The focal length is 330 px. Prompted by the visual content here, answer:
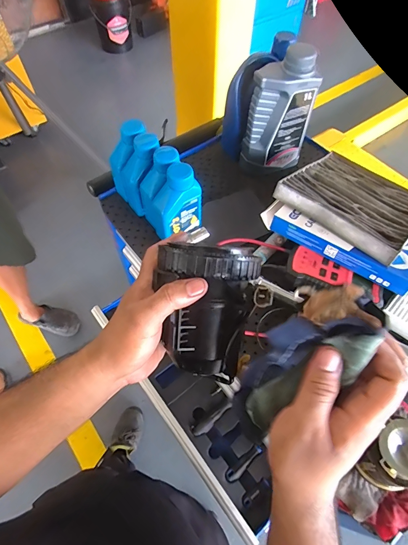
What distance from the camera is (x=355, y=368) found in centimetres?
23.5

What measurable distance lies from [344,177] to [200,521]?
61.3 centimetres

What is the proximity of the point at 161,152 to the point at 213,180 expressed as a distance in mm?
195

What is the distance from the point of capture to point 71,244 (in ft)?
6.383

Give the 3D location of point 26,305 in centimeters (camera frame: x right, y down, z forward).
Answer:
(-81.0, 14.9, 151.5)

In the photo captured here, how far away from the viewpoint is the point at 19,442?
0.931ft

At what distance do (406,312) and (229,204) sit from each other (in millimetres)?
358

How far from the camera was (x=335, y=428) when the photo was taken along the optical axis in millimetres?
232

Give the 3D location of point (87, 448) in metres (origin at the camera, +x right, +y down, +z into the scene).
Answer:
(-0.440, 0.663, 1.252)

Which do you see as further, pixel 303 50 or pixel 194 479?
pixel 194 479

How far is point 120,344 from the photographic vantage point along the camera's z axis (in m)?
0.276

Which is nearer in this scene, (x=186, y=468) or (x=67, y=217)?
(x=186, y=468)

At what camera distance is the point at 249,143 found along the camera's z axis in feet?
2.129

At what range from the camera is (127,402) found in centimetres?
132.1

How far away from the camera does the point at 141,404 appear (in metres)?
1.324

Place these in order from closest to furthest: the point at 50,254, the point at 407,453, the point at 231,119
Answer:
the point at 407,453 < the point at 231,119 < the point at 50,254

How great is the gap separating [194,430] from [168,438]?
63.5 centimetres

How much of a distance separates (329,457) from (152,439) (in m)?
1.202

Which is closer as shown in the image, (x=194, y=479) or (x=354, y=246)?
(x=354, y=246)

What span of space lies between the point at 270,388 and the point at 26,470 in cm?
24.0

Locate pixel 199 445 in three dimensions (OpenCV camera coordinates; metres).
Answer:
(-0.010, 0.369, 0.709)

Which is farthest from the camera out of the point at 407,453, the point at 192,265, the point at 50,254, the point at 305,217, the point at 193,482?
the point at 50,254

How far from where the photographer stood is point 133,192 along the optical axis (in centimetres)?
59.0
